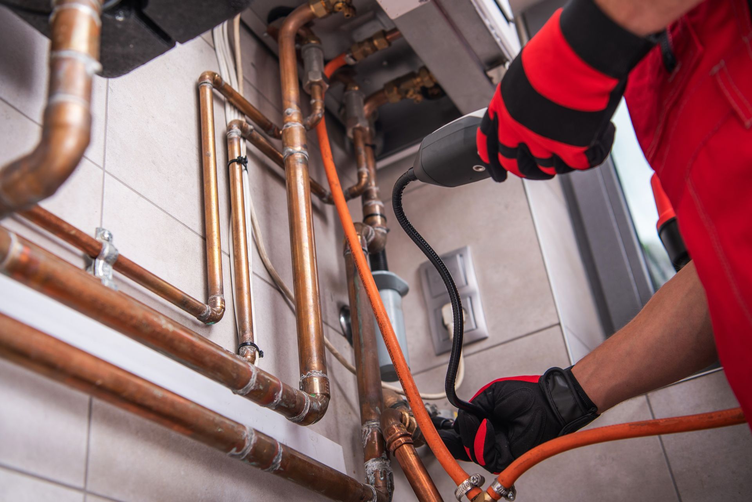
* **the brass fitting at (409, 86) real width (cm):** 4.5
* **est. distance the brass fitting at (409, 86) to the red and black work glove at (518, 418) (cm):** 63.2
